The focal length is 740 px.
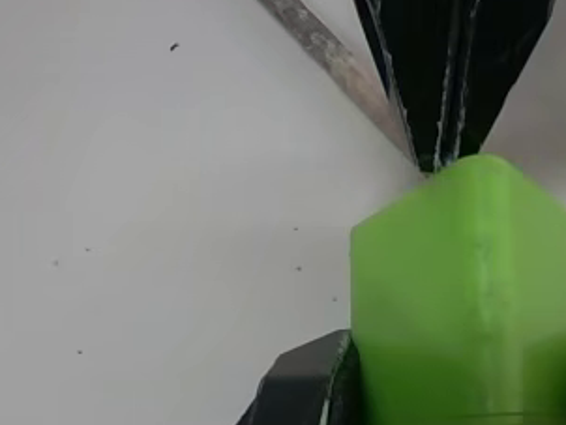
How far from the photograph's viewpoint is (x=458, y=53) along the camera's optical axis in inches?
3.17

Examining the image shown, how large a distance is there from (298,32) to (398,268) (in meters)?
0.053

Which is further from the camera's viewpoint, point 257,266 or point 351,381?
point 257,266

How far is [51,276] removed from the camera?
11.6cm

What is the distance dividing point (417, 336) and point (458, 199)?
0.016 m

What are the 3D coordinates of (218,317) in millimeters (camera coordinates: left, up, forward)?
(9, -15, 108)

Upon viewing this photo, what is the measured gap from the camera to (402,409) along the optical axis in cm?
8.1

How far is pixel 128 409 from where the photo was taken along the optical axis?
0.345ft

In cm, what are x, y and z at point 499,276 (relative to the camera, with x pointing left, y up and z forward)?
(-2.3, -0.7, 7.5)

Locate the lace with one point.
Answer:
(295, 17)

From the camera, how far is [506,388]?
0.231 ft

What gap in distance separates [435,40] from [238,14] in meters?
0.059

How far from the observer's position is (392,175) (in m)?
0.113

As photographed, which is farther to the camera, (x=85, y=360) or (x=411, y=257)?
(x=85, y=360)

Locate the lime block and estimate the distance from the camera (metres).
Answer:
(471, 302), 0.074 metres

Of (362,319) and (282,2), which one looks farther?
(282,2)

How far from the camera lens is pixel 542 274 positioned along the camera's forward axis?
82 mm

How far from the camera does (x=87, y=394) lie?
0.107m
